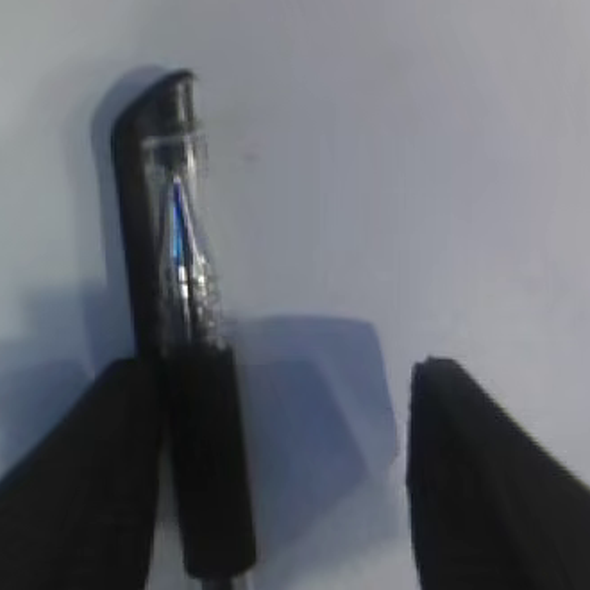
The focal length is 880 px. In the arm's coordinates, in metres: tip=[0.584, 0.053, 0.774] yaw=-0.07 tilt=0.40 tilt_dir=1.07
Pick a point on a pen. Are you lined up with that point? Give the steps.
Pen: at (186, 331)
Where the gripper would land: (280, 417)
Offset right in the picture ≈ -0.013 m
Offset up in the picture ≈ 0.013 m
Picture right, in the arm's axes = (cos(yaw), sin(yaw)) = (cos(-0.07), sin(-0.07)) = (0.998, -0.070)
Picture up, in the arm's axes = (-sin(yaw), cos(yaw)) = (0.070, 0.998)
Move = offset right * picture right + offset up * picture up = -0.013 * (0.998, -0.070) + 0.013 * (0.070, 0.998) = (-0.012, 0.014) m
New position = tip + move = (0.584, 0.053) + (-0.012, 0.014) = (0.572, 0.067) m
Distance to move = sqrt((-0.012)^2 + 0.014^2) = 0.018 m
Lined up (within 0.02 m)? 0.018 < 0.02, so yes
